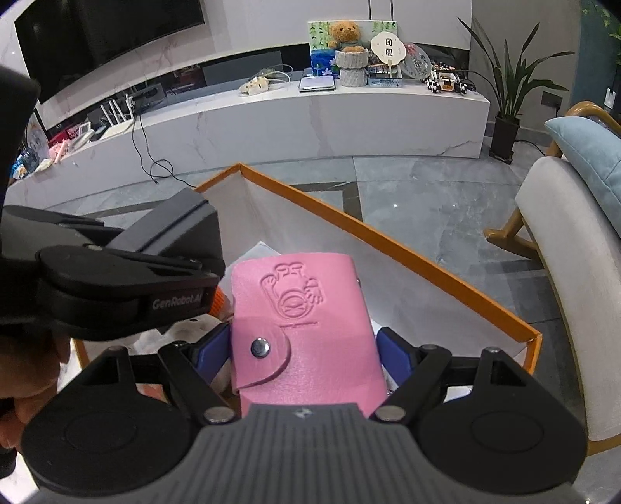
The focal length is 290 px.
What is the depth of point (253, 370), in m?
0.115
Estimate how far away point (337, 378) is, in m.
0.116
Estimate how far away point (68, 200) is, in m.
1.397
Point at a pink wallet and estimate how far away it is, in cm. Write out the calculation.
Pixel: (302, 342)
Edge pixels: (231, 334), (373, 334)
Size in pixels = 373 - 231 = 142 px
Physical size ≈ 6.5 cm
Depth = focal length · physical size / size in pixels = 290 · 6.5 / 142 = 13.3 cm
